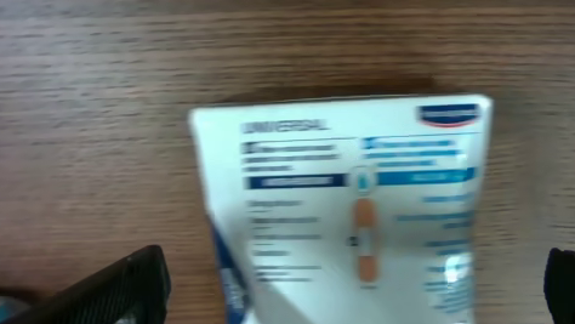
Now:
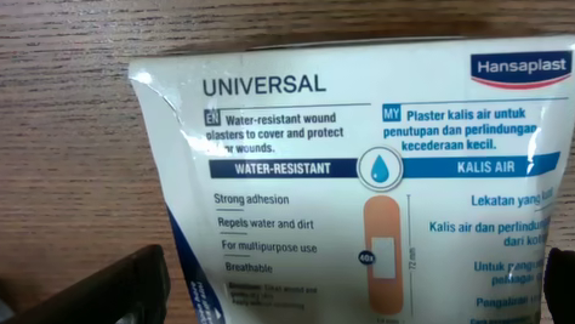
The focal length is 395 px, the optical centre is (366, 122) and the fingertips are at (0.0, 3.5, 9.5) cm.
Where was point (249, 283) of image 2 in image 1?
[272, 264]
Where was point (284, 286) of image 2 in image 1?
[297, 266]
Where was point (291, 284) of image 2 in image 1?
[302, 263]
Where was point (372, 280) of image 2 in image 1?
[358, 257]
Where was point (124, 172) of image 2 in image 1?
[153, 195]
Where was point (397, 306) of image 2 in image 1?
[375, 275]
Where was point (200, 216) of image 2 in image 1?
[238, 217]
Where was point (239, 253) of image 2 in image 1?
[265, 242]
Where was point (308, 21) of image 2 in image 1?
[305, 78]
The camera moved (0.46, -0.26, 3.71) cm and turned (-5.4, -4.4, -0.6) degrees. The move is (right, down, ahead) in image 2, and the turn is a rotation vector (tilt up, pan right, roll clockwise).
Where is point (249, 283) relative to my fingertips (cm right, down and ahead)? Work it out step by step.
In image 1: (272, 264)
Lens distortion: small
With the camera's turn undone = (272, 264) rotated by (5.4, 4.4, 0.6) degrees = (305, 221)
Parallax in y = 221 - 283 = -62 px
Pixels from centre = 221 - 122 = 99 px
Depth = (focal length * move down - pixels from centre * move ahead) / parallax = (395 * (-0.26) - 99 * 3.71) / (-62) = (-102.7 - 367.29) / (-62) = -469.99 / (-62) = 7.6 cm
Right of the camera = (x - centre x) * depth / focal length = (249 - 366) * 7.6 / 395 = -2.3 cm
Down from the camera = (y - centre y) * depth / focal length = (283 - 122) * 7.6 / 395 = 3.1 cm
From the fingertips = (right, down, depth) - fingertips = (-2.3, 3.1, 7.6) - (0.0, 3.5, 9.5) = (-2.3, -0.4, -1.9) cm
Between the fingers? maybe
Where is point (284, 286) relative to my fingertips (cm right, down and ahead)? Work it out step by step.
In image 1: (297, 266)
Lens distortion: small
With the camera's turn undone = (297, 266) rotated by (5.4, 4.4, 0.6) degrees = (328, 223)
Parallax in y = 223 - 286 = -63 px
Pixels from centre = 223 - 122 = 101 px
Depth = (focal length * move down - pixels from centre * move ahead) / parallax = (395 * (-0.26) - 101 * 3.71) / (-63) = (-102.7 - 374.71) / (-63) = -477.41 / (-63) = 7.6 cm
Right of the camera = (x - centre x) * depth / focal length = (284 - 366) * 7.6 / 395 = -1.6 cm
Down from the camera = (y - centre y) * depth / focal length = (286 - 122) * 7.6 / 395 = 3.2 cm
From the fingertips = (right, down, depth) - fingertips = (-1.6, 3.2, 7.6) - (0.0, 3.5, 9.5) = (-1.6, -0.3, -1.9) cm
Between the fingers? maybe
